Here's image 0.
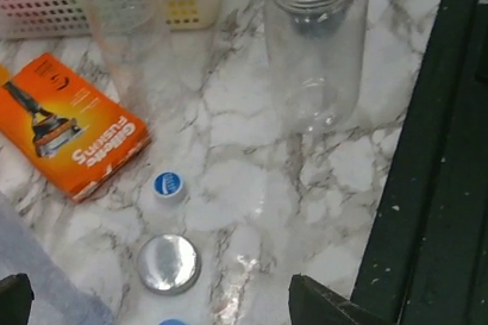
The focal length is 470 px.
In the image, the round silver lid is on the left.
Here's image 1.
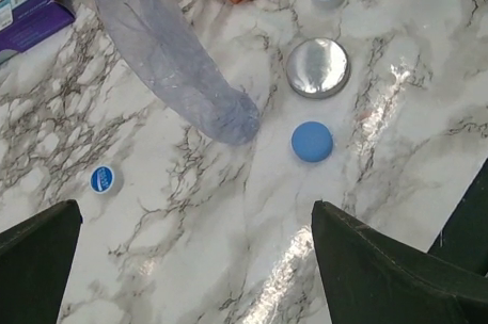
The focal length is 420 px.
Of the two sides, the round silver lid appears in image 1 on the right.
